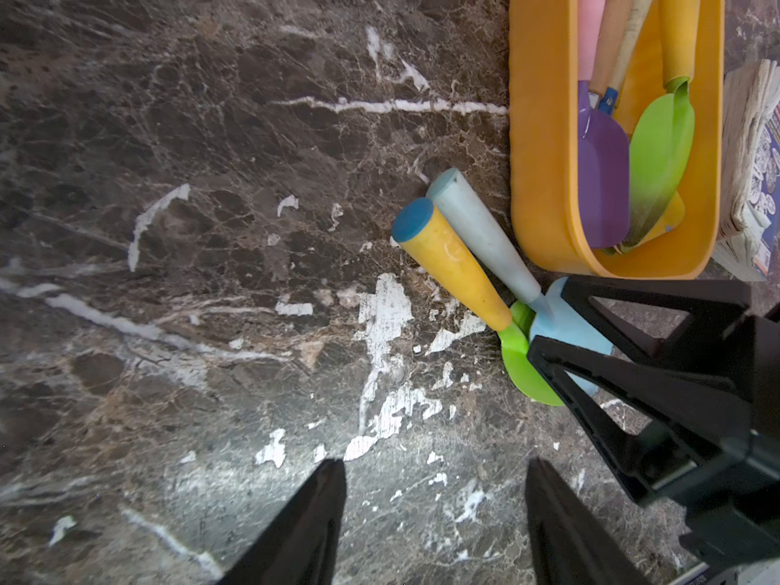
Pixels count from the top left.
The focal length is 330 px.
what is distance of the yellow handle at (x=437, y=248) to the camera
6.3 inches
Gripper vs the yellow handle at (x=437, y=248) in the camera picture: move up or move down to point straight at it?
up
